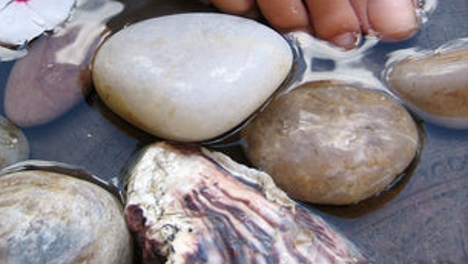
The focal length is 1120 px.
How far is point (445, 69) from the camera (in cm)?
36.8
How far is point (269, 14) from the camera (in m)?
0.400
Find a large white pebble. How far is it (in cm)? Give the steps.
Location: (191, 72)
Endpoints: (94, 83), (292, 62)
Apparent size = sqrt((292 - 94)^2 + (83 - 62)^2) = 199 px
True size ≈ 6.5 cm
Distance = focal length * true size / apparent size = 1120 * 6.5 / 199 = 36.6 cm
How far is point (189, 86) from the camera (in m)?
0.361
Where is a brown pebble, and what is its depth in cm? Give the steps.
Location: (332, 141)
Endpoints: (246, 141), (418, 141)
Apparent size = 418 - 246 = 172 px
True size ≈ 5.5 cm
Distance = focal length * true size / apparent size = 1120 * 5.5 / 172 = 35.8 cm
